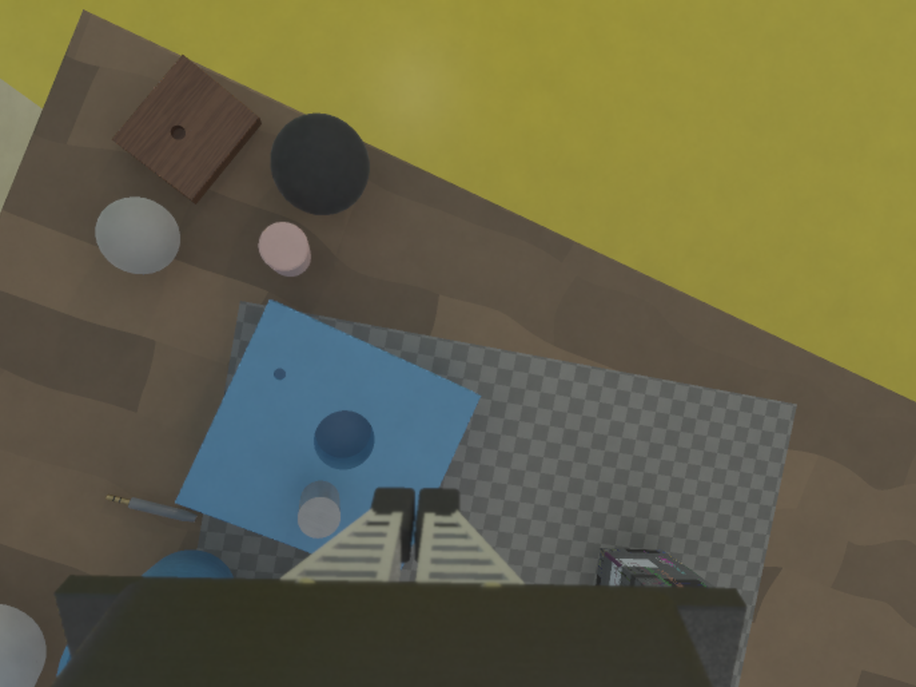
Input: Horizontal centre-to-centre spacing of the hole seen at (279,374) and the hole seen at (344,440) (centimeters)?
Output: 5 cm.
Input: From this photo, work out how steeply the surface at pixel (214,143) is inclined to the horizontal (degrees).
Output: 0 deg.
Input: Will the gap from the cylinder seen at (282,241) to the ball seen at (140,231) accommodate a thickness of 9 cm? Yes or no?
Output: No.
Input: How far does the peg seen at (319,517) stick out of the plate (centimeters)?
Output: 3 cm.
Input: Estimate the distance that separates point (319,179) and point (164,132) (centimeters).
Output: 10 cm.
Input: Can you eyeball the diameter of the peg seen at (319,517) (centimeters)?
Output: 2 cm.
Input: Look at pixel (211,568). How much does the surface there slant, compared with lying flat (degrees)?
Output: 83 deg.
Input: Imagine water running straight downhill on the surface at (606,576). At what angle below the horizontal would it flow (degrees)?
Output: 90 deg.
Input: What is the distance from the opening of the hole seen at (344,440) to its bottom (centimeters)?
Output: 3 cm.
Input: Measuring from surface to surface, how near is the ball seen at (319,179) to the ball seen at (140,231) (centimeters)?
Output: 6 cm.
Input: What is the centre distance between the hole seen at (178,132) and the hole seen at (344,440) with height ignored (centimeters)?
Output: 20 cm.
